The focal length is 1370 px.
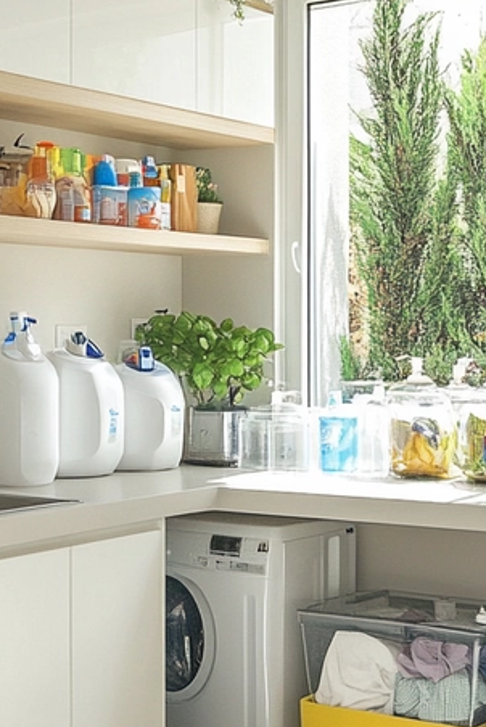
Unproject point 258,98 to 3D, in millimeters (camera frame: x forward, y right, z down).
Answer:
(4227, 47, -819)

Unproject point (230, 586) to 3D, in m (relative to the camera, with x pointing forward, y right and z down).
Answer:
(3.62, -0.03, 0.59)

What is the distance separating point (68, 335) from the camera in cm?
406

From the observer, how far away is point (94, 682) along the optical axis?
3.17 meters

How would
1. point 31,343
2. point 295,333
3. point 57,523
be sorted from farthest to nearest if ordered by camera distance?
1. point 295,333
2. point 31,343
3. point 57,523

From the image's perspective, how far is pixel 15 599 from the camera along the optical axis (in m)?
2.94

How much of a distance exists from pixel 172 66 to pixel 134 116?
0.84 ft

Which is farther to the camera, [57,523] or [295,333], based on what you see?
[295,333]

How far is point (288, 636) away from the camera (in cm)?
363

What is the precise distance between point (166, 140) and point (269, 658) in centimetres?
164

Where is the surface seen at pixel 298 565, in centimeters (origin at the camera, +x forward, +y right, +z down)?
(368, 15, 54)

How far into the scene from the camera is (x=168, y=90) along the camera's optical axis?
3.88 m

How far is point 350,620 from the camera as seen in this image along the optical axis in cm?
354

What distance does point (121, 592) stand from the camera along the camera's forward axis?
10.7 ft

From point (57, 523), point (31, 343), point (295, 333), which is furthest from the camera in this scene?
point (295, 333)

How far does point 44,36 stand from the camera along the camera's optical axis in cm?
348

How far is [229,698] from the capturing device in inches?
144

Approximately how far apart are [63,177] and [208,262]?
91 cm

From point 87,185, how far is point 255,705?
149 cm

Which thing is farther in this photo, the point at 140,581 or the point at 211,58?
the point at 211,58

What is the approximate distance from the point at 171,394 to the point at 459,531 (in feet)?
3.01

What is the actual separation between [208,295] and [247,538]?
1111mm
